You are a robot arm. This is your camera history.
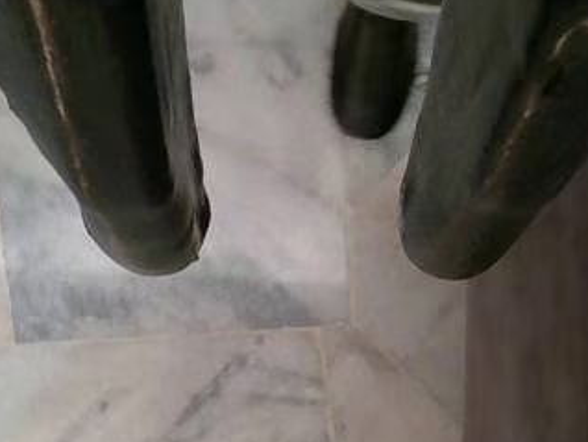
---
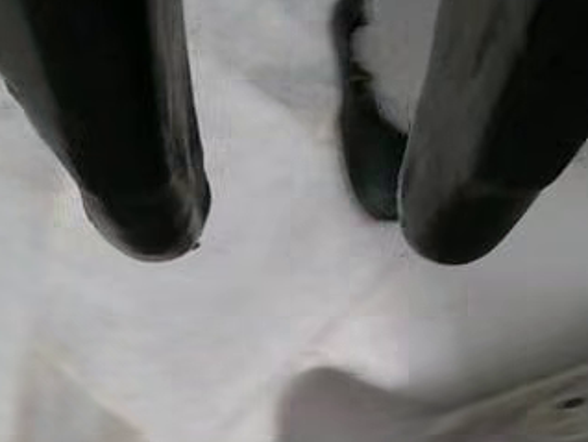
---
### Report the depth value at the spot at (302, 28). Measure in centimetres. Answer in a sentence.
The estimated depth of the spot at (302, 28) from the camera is 62.6 cm.

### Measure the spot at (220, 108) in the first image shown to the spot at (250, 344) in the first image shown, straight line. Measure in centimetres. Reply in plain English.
Straight-line distance, the spot at (220, 108) in the first image shown to the spot at (250, 344) in the first image shown: 21.6 cm.

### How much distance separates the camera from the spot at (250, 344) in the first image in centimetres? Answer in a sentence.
The distance between the lens and the spot at (250, 344) in the first image is 67.3 cm.

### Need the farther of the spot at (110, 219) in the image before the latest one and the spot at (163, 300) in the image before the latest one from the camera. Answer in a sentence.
Comparing how far the spot at (110, 219) in the image before the latest one and the spot at (163, 300) in the image before the latest one are from the camera, the farther is the spot at (163, 300) in the image before the latest one.

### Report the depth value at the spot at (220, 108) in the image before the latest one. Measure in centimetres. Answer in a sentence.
The spot at (220, 108) in the image before the latest one has a depth from the camera of 66.1 cm.

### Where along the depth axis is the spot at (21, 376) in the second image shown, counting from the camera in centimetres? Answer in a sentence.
The camera is separated from the spot at (21, 376) in the second image shown by 61.8 cm.

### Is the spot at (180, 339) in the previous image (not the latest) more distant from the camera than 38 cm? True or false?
true

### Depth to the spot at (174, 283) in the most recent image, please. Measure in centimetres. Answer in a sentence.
The camera sees the spot at (174, 283) in the most recent image at a depth of 61.9 cm.

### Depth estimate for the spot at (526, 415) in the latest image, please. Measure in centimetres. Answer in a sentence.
Along the camera's viewing axis, the spot at (526, 415) in the latest image is 47.0 cm out.

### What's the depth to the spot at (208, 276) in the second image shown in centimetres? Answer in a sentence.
The range from the camera to the spot at (208, 276) in the second image shown is 61.9 cm.

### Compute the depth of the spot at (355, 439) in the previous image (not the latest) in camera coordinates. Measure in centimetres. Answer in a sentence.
From where the picture was taken, the spot at (355, 439) in the previous image (not the latest) is about 67.7 cm away.

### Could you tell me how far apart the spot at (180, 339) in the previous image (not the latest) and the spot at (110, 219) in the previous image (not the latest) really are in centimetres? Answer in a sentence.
The vector from the spot at (180, 339) in the previous image (not the latest) to the spot at (110, 219) in the previous image (not the latest) has a length of 61.0 cm.

